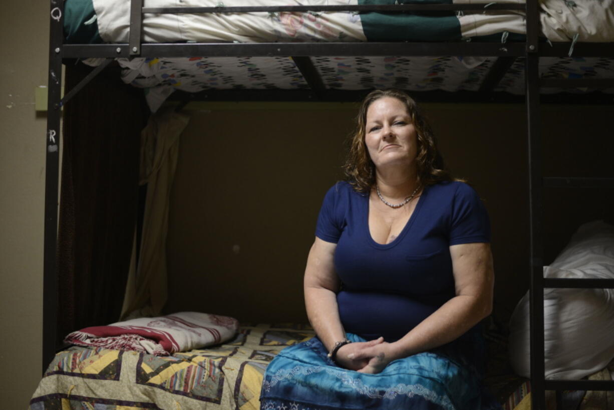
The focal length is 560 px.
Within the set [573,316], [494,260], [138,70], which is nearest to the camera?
[573,316]

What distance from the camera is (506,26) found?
2152mm

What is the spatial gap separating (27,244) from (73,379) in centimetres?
134

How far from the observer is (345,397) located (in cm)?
180

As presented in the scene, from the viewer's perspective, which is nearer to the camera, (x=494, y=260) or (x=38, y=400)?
(x=38, y=400)

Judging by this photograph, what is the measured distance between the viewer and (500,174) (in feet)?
10.9

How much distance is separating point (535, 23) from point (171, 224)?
92.5 inches

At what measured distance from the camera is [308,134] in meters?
3.43

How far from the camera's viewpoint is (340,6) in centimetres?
217

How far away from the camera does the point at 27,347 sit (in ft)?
11.1

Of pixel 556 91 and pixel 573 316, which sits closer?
pixel 573 316

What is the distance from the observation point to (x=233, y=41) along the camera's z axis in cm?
232

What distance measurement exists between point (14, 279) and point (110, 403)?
4.86 feet

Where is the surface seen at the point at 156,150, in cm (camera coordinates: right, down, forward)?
(-90, -33, 337)

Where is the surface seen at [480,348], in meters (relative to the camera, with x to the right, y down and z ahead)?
(0.68, 0.56, 2.19)

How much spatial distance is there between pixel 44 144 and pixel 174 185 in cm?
81

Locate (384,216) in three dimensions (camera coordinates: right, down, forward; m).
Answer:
(0.30, 0.04, 2.16)

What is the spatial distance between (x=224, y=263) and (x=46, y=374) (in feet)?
4.27

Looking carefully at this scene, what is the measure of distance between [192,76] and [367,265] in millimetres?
1584

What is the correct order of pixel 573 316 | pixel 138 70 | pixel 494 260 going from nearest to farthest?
pixel 573 316, pixel 138 70, pixel 494 260

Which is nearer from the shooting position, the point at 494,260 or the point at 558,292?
the point at 558,292

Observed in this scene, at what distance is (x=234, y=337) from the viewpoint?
2.93 metres

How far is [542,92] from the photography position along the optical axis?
3.25 m
